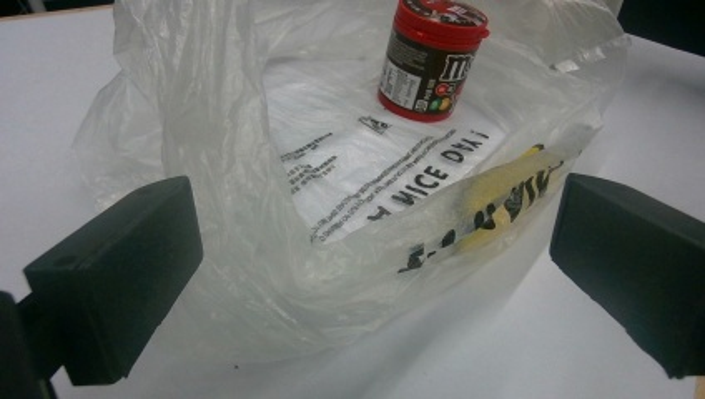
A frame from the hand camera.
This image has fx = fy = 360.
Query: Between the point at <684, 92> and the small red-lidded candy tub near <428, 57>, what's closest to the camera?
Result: The small red-lidded candy tub near <428, 57>
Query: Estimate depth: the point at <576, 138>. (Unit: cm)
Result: Approx. 24.6 centimetres
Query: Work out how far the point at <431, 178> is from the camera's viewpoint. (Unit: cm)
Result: Approx. 23.5 centimetres
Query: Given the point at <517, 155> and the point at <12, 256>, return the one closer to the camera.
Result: The point at <12, 256>
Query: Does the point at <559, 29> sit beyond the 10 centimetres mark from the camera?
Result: Yes
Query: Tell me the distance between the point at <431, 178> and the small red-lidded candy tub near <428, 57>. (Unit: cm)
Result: Approx. 8.4 centimetres
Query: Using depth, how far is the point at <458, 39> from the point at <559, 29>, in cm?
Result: Approx. 9.4 centimetres
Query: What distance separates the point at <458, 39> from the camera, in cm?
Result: Approx. 23.7 centimetres
